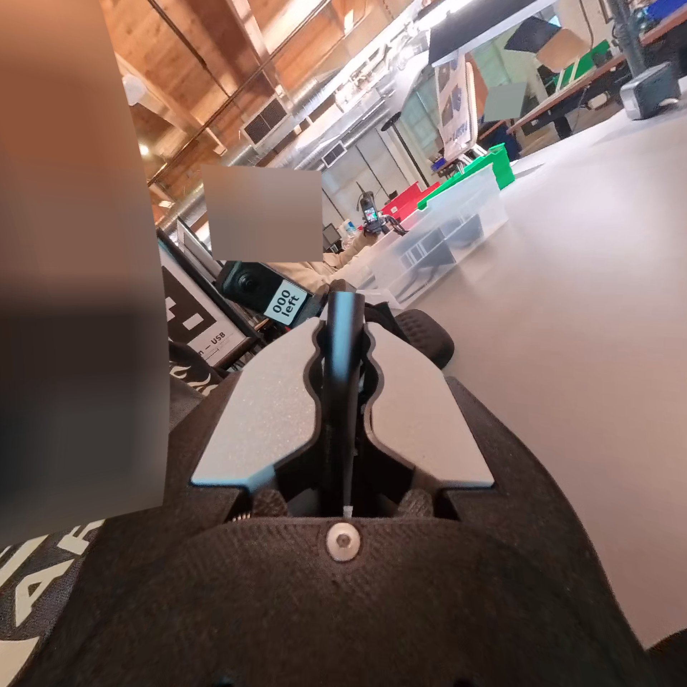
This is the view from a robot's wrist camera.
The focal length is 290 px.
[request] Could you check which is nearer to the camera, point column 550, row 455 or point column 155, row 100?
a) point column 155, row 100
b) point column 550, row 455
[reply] b
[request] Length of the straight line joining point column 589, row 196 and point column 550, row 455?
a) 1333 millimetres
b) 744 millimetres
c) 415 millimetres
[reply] c
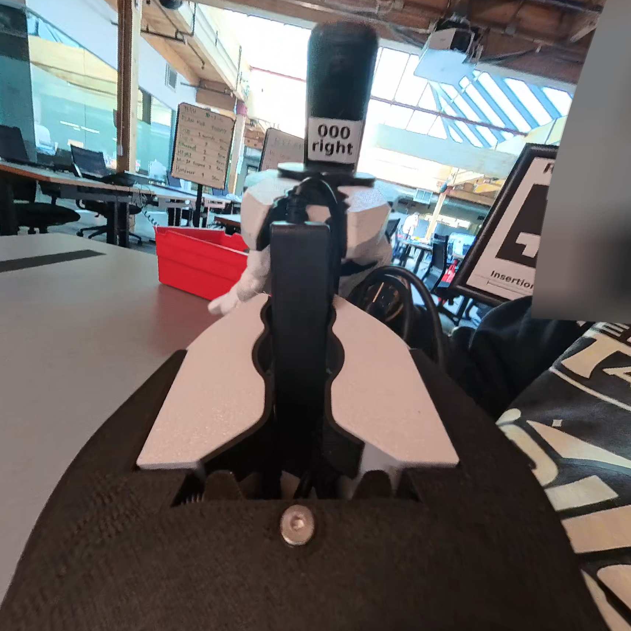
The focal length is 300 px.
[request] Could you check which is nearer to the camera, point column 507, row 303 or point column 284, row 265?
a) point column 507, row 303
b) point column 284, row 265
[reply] b
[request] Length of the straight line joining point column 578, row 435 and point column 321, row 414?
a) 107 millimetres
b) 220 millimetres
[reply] b
